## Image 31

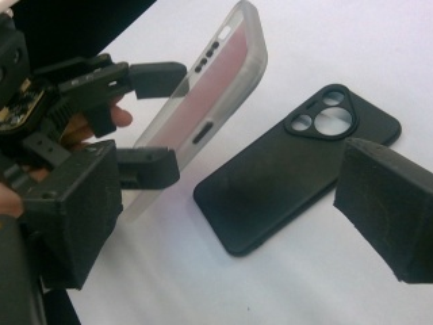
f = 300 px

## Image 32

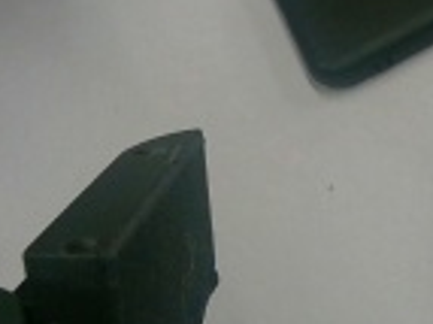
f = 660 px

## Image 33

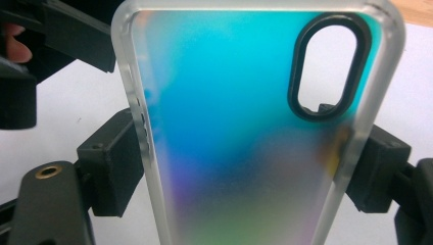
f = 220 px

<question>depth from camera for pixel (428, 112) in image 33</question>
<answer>20.6cm.</answer>
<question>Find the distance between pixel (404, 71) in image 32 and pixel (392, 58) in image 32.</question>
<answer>0.6cm.</answer>
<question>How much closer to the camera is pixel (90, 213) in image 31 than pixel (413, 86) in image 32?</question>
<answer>12.5cm.</answer>
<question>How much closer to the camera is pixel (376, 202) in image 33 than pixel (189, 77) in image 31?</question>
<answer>12.5cm.</answer>
